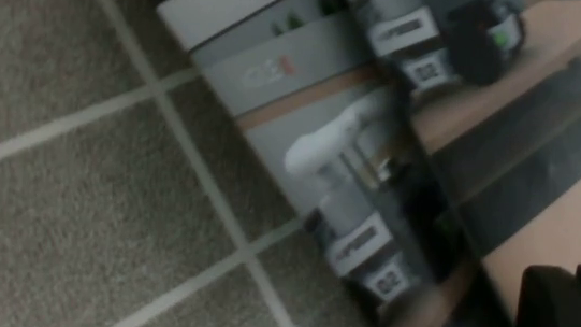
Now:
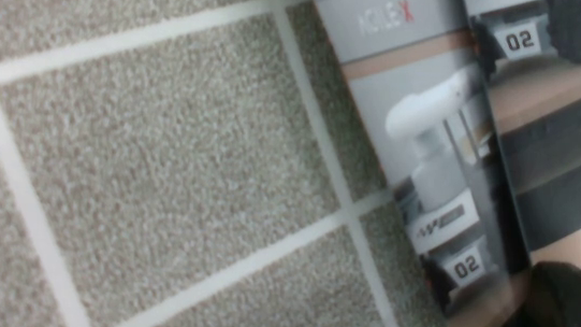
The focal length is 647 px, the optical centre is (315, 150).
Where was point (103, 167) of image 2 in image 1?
[13, 245]
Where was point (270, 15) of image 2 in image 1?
[152, 99]
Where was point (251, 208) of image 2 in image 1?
[151, 260]
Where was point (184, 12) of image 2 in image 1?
[72, 110]
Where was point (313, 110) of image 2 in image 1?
[201, 171]
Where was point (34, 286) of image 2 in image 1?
out of view
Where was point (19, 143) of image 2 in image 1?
out of view
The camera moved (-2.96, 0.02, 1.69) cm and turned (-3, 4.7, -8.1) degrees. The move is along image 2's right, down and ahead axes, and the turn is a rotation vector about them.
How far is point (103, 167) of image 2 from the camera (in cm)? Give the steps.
Match in image 1: (13, 245)
Lens distortion: small
With the camera's turn undone = (13, 245) rotated by (3, -4.7, 8.1) degrees = (-61, 165)
Parallax in x = -61 - 103 = -164 px
Pixels from centre = -61 - 315 = -376 px
Depth = (focal length * move right - pixels from centre * move ahead) / parallax = (647 * (-2.96) - (-376) * 1.69) / (-164) = (-1915.12 - (-635.44)) / (-164) = -1279.68 / (-164) = 7.8 cm
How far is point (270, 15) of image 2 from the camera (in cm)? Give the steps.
Match in image 1: (152, 99)
Lens distortion: small
With the camera's turn undone = (152, 99) rotated by (3, -4.7, 8.1) degrees = (105, 36)
Parallax in x = 105 - 270 = -165 px
Pixels from centre = 105 - 315 = -210 px
Depth = (focal length * move right - pixels from centre * move ahead) / parallax = (647 * (-2.96) - (-210) * 1.69) / (-165) = (-1915.12 - (-354.9)) / (-165) = -1560.22 / (-165) = 9.5 cm
